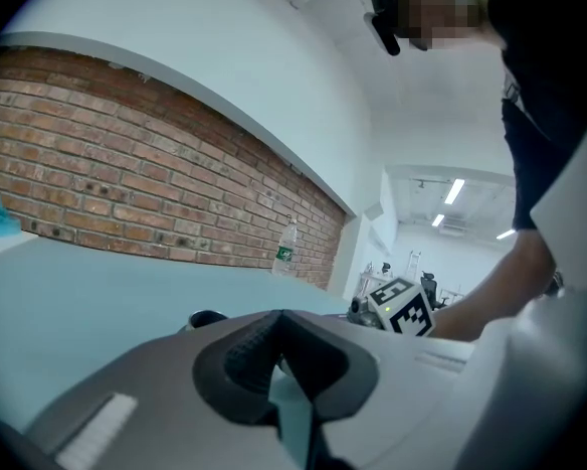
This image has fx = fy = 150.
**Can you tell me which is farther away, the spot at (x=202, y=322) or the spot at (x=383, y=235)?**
the spot at (x=383, y=235)

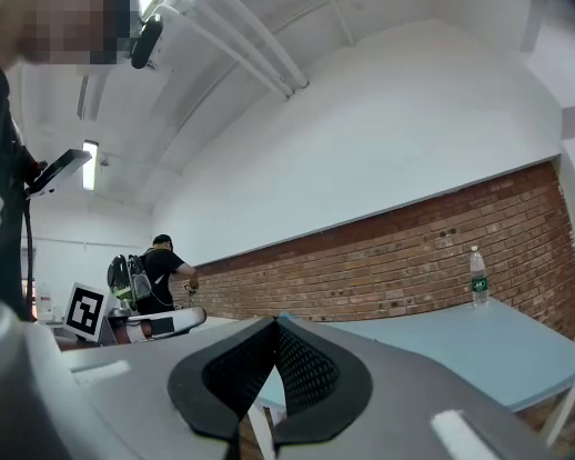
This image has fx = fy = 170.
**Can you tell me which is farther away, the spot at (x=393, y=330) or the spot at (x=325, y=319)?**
the spot at (x=325, y=319)

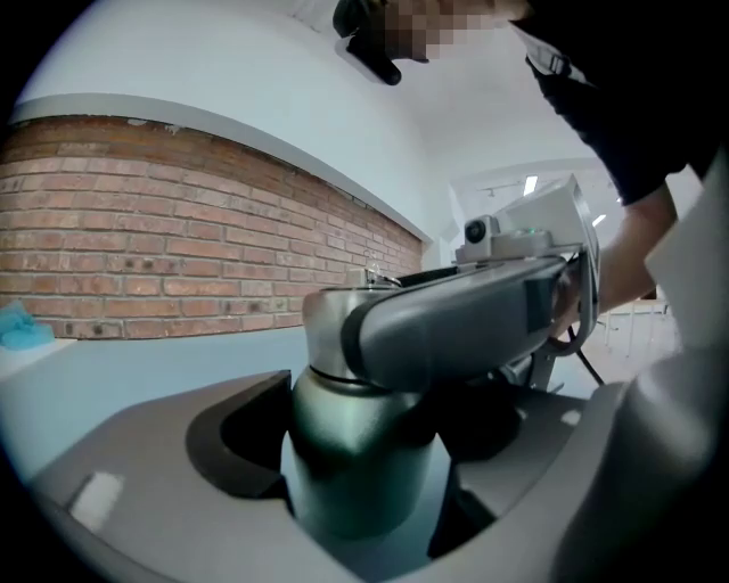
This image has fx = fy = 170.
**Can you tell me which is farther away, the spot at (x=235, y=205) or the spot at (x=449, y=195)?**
the spot at (x=449, y=195)

